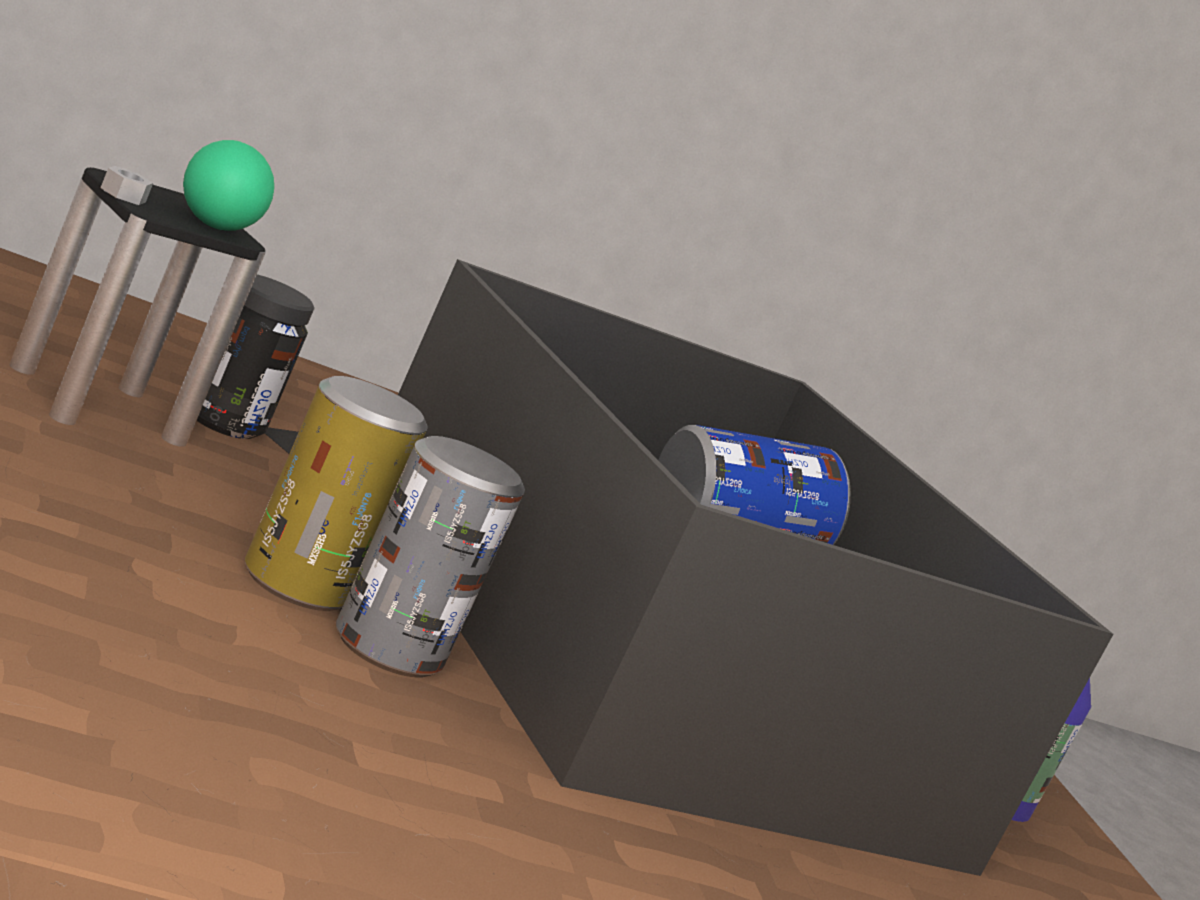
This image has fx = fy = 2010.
Q: what is distance of the ball near (228, 185) to the camera
A: 1.24m
Q: How far is the can near (429, 556) from me, looking through this camera?
A: 1.09m
Q: Say the depth of the nut near (126, 185).
A: 1.23m
Q: Range to the jar near (257, 360)?
A: 1.34m
Q: Which is at a greater distance from the camera, the surface at (992, 517) or the surface at (270, 64)?
A: The surface at (992, 517)
Q: I need to know which is nearer the camera, the surface at (622, 709) or the surface at (1166, 399).
A: The surface at (622, 709)
Q: How far off is the surface at (1122, 465) from whoever took this picture?
A: 4.61m
Q: Distance from camera to the surface at (636, 758): does it exceed 0.7m? Answer yes or no.
A: Yes
